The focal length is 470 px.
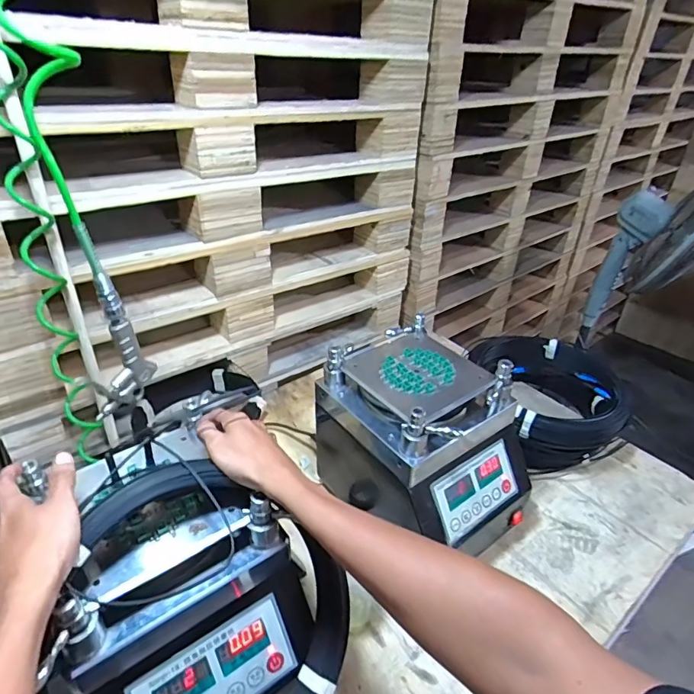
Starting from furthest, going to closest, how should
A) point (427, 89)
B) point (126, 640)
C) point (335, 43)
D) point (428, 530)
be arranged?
point (427, 89) → point (335, 43) → point (428, 530) → point (126, 640)

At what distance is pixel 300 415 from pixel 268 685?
572mm

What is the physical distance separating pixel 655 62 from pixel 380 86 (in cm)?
133.8

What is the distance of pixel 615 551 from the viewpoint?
2.496 feet

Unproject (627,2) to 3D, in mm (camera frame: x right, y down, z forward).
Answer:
(810, -996, 1353)

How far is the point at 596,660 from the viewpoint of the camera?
0.28 meters

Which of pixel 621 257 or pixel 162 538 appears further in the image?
pixel 621 257

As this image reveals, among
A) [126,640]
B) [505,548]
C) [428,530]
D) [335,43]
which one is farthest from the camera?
[335,43]

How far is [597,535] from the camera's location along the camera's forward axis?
0.78 m

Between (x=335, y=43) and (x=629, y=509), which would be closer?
(x=629, y=509)

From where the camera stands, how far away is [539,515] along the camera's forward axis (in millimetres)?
825

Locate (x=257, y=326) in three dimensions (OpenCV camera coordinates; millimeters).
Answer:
(-211, -48, 1104)

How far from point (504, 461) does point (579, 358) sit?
433 mm

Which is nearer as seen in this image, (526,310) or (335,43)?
(335,43)

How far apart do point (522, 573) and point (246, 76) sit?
3.145ft

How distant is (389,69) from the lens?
1036 millimetres

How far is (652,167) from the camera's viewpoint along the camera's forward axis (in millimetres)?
1968

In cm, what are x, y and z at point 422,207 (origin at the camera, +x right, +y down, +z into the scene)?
(20.6, -38.4, 128.4)

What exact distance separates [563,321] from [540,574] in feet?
5.76

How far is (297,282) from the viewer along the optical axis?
43.17 inches

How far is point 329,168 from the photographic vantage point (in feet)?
3.54

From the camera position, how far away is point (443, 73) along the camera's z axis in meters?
1.10

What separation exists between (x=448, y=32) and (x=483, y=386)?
0.85 meters
